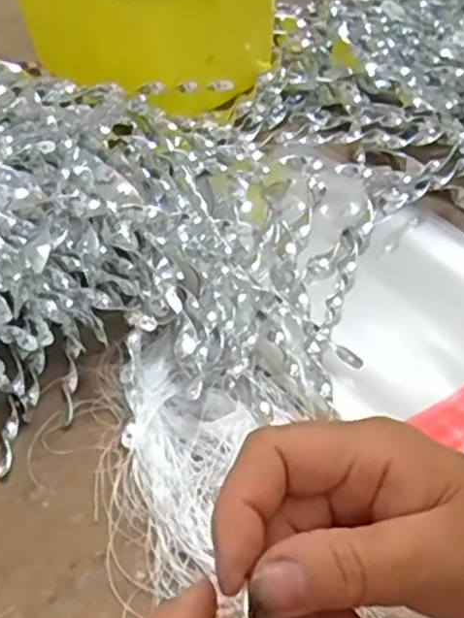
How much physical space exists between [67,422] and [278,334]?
0.552 ft

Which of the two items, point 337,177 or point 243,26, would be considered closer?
point 337,177

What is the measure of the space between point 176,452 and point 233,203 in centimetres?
26.7

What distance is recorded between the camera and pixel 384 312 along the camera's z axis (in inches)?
24.25

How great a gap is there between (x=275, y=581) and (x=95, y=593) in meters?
0.252

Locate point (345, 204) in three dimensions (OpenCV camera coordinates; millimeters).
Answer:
(120, -111, 733)

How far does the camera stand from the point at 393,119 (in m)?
0.789

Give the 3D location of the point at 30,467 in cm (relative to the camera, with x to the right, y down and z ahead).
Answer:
(-13.8, 10.8, 49.0)

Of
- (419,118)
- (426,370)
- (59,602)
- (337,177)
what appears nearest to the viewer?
(59,602)

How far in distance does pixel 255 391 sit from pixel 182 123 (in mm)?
362

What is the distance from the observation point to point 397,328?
61.0 cm

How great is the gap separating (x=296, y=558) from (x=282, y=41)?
84.1 cm

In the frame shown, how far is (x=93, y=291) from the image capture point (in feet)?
1.827

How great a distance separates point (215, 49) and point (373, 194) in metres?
0.272

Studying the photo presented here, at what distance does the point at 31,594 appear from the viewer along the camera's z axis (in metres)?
0.423

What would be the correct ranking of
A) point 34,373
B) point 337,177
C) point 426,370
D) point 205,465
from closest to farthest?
point 205,465 < point 34,373 < point 426,370 < point 337,177

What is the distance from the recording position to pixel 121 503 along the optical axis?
466 mm

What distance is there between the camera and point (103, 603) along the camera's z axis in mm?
420

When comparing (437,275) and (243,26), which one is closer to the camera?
(437,275)

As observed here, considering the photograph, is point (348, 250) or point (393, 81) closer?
point (348, 250)

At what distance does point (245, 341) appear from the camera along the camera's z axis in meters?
0.542

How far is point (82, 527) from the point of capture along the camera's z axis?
45.6 centimetres

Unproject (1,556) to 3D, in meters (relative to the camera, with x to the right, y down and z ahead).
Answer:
(-0.141, 0.151, 0.441)
